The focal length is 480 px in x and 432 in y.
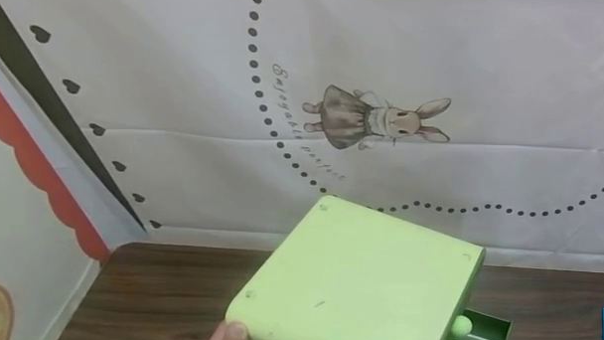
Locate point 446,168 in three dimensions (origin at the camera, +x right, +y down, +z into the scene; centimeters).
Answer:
(18.7, -0.6, 61.9)

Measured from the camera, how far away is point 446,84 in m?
0.537

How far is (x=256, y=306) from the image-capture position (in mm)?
455

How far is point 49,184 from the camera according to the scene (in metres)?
0.723

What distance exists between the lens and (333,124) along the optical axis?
603 mm

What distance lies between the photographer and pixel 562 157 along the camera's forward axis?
569mm

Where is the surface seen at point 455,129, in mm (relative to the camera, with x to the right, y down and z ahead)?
(182, -57, 572)

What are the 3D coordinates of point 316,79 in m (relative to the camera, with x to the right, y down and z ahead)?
(0.019, -0.110, 0.566)

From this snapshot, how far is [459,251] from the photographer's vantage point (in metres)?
0.475

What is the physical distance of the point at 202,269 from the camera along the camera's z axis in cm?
80.4

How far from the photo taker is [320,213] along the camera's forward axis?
1.736ft

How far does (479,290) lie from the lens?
0.699 m
